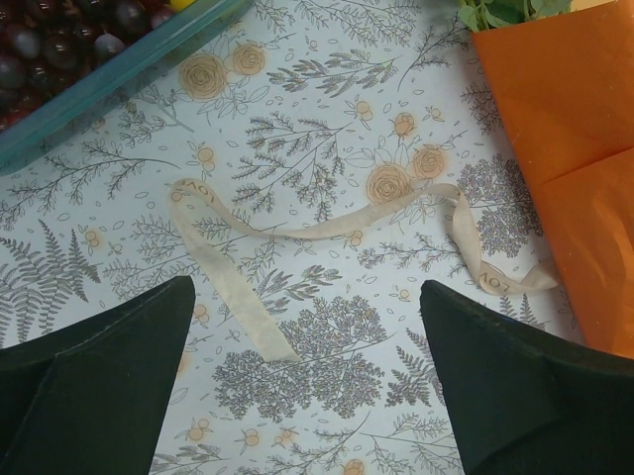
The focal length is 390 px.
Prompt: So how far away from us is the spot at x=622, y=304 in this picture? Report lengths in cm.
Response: 27.8 cm

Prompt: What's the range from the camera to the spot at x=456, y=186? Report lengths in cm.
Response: 33.5 cm

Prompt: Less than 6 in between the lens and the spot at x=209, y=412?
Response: No

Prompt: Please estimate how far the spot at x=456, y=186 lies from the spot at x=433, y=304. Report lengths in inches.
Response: 9.0 in

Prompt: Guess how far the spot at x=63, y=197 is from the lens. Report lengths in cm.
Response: 31.9 cm

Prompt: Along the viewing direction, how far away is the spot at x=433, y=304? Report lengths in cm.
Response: 13.3 cm

